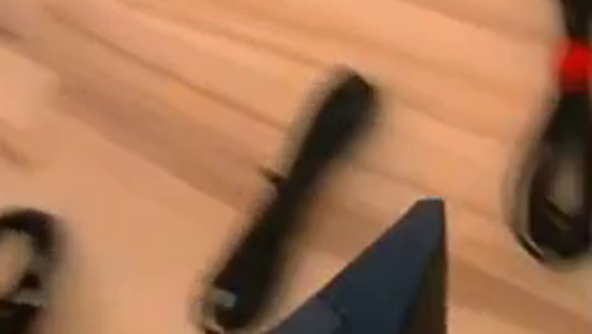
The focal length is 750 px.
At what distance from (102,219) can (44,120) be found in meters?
0.091

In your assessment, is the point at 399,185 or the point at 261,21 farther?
the point at 261,21

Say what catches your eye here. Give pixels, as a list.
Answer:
- red-banded cable (567,84)

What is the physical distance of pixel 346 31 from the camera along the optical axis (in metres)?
0.426

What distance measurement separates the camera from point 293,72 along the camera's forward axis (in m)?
0.434

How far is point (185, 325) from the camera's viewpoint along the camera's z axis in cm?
41.6

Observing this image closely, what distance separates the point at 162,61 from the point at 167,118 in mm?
41

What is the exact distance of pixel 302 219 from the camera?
1.309ft

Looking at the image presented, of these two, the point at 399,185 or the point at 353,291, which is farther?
the point at 399,185

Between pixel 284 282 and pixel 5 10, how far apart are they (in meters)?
0.311

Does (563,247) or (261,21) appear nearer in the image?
(563,247)

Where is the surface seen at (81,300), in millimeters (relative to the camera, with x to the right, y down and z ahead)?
(-114, 72, 453)

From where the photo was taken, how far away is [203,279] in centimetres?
42.0

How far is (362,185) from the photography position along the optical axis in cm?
39.1

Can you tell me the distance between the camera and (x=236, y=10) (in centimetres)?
47.0

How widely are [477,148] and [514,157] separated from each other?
0.020 meters

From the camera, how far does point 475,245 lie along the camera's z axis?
352 millimetres

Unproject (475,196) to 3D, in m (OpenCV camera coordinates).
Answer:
(0.088, 0.015, 0.359)
